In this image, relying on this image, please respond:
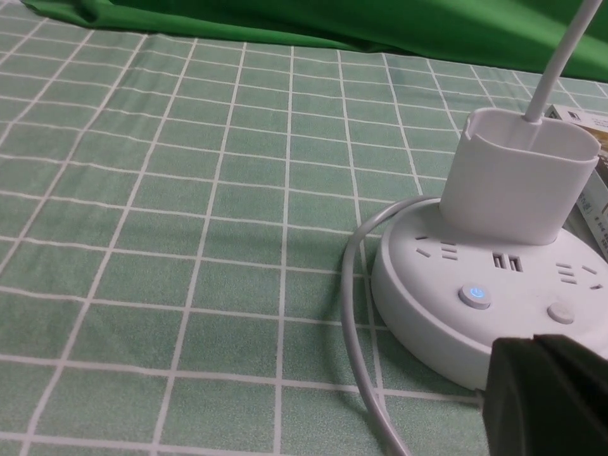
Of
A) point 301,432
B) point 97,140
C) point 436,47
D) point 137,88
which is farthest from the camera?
point 436,47

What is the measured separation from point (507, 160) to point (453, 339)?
9.9 cm

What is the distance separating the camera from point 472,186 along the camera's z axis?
31.3 centimetres

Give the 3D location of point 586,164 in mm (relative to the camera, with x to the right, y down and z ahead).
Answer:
(146, -33, 294)

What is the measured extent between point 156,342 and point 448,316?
5.63 inches

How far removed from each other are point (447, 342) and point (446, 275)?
1.53 inches

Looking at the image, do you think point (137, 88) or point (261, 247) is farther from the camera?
point (137, 88)

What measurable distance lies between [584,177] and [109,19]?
48.3 centimetres

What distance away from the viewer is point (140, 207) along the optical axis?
36.8 cm

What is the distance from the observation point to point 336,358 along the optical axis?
28.7cm

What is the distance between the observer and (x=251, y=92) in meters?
0.522

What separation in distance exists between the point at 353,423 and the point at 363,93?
0.366 metres

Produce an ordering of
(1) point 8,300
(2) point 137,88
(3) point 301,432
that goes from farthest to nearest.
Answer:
1. (2) point 137,88
2. (1) point 8,300
3. (3) point 301,432

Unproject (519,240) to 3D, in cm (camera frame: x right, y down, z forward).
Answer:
(12.2, 0.7, 32.4)

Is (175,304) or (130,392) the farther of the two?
(175,304)

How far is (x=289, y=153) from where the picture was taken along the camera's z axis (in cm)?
44.4

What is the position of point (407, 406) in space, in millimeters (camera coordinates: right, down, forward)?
(49, 84, 269)

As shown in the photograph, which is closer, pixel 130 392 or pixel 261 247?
pixel 130 392

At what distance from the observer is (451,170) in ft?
1.075

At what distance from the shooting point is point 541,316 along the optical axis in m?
0.279

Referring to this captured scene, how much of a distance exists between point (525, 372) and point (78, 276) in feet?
0.879

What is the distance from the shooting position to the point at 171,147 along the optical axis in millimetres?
430

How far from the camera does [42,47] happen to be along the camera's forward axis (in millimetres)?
540
